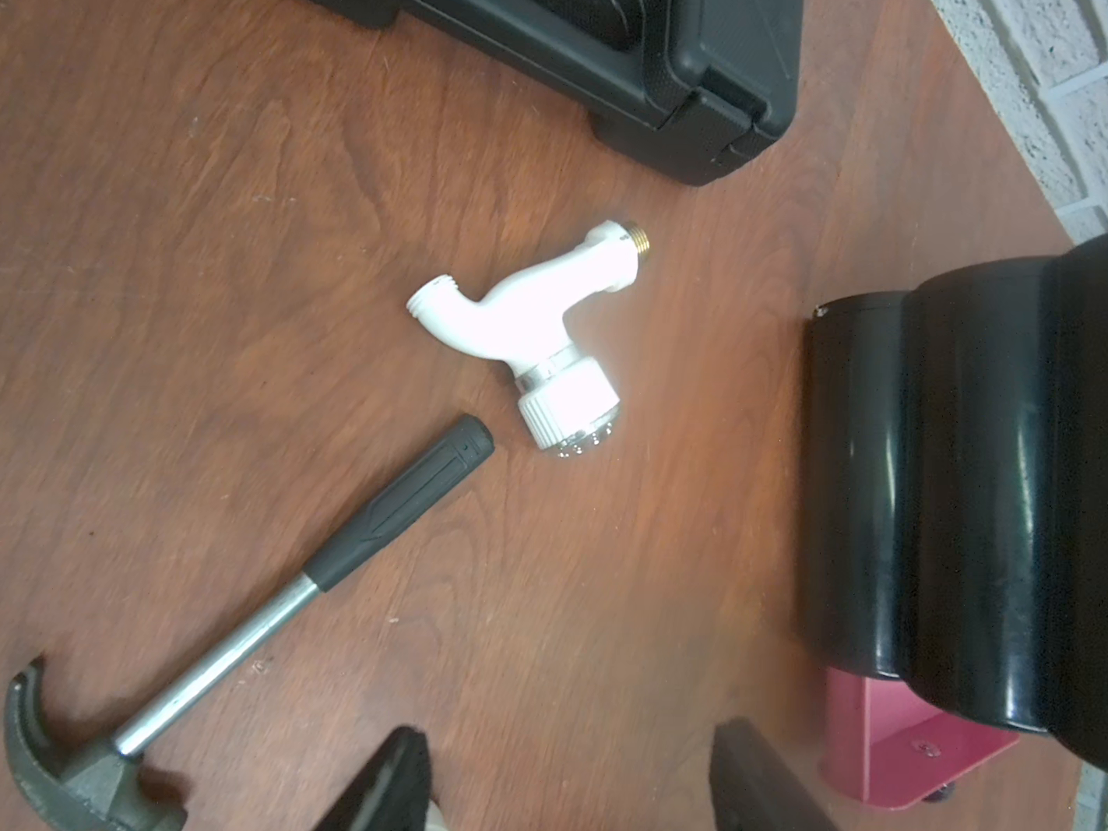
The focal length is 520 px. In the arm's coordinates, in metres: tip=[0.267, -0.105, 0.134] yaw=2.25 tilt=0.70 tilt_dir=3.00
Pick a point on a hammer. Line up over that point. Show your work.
Hammer: pixel (81, 790)
Going straight down, the gripper lands at: (407, 576)
Error right in the picture ≈ -0.093 m
Error up in the picture ≈ -0.041 m
Picture right, in the arm's axes = (cos(yaw), sin(yaw)) = (cos(2.25), sin(2.25)) = (-0.628, 0.778)
Picture up, in the arm's axes = (-sin(yaw), cos(yaw)) = (-0.778, -0.628)
Move = error right * picture right + error up * picture up = -0.093 * (-0.628, 0.778) + (-0.041) * (-0.778, -0.628) = (0.090, -0.047) m
Target = tip + move = (0.267, -0.105) + (0.090, -0.047) = (0.357, -0.152) m
Distance to move = sqrt(0.090^2 + (-0.047)^2) = 0.102 m
Already lined up (within 0.02 m)? 0.102 >= 0.02, so no
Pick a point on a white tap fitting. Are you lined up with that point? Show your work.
White tap fitting: pixel (511, 326)
Going straight down, the gripper lands at: (407, 576)
Error right in the picture ≈ 0.034 m
Error up in the picture ≈ 0.090 m
Picture right, in the arm's axes = (cos(yaw), sin(yaw)) = (cos(2.25), sin(2.25)) = (-0.628, 0.778)
Picture up, in the arm's axes = (-sin(yaw), cos(yaw)) = (-0.778, -0.628)
Move = error right * picture right + error up * picture up = 0.034 * (-0.628, 0.778) + 0.090 * (-0.778, -0.628) = (-0.091, -0.030) m
Target = tip + move = (0.267, -0.105) + (-0.091, -0.030) = (0.176, -0.135) m
Distance to move = sqrt((-0.091)^2 + (-0.030)^2) = 0.096 m
Lined up (within 0.02 m)? 0.096 >= 0.02, so no
